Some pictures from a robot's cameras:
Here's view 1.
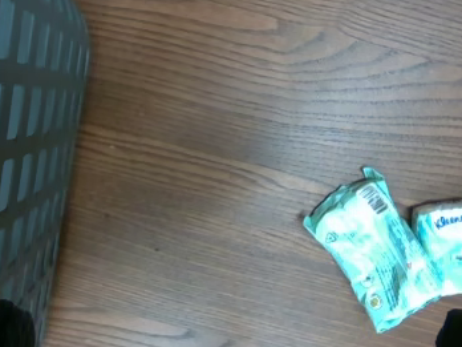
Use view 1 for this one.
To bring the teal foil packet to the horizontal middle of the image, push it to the left.
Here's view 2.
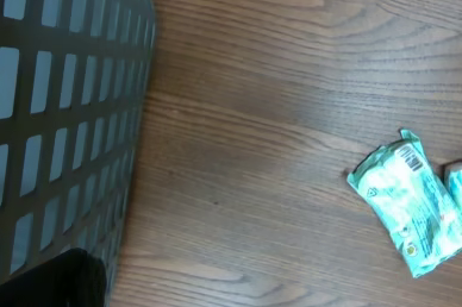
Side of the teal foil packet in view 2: right.
